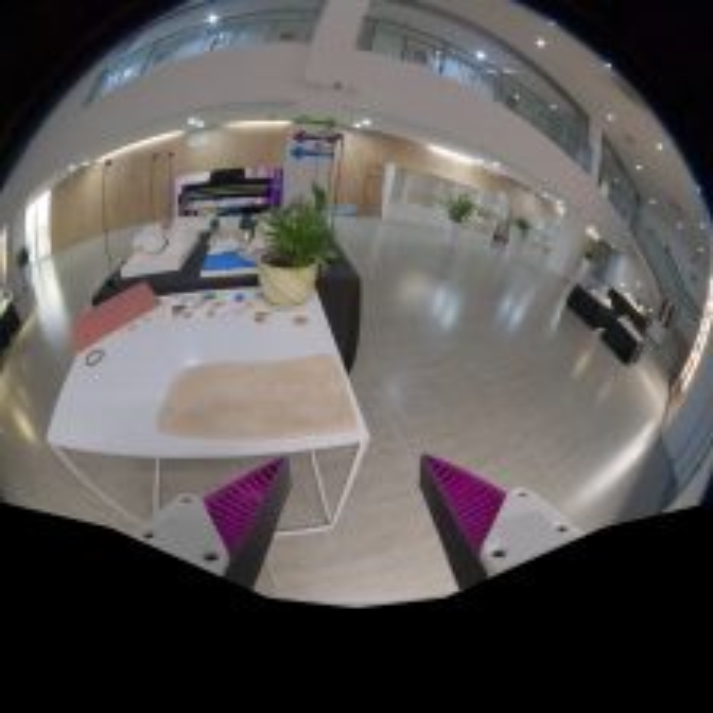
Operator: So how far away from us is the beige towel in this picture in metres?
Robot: 0.5
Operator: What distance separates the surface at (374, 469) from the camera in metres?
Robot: 1.3
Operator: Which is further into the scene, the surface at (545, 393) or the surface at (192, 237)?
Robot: surface at (545, 393)
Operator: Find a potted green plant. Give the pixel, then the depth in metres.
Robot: (294, 246), 0.7 meters
